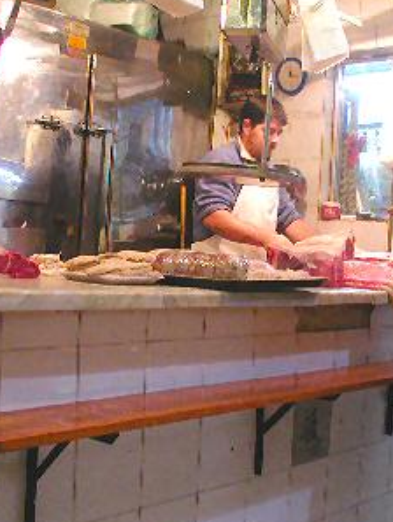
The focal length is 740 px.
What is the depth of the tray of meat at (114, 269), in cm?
281.8
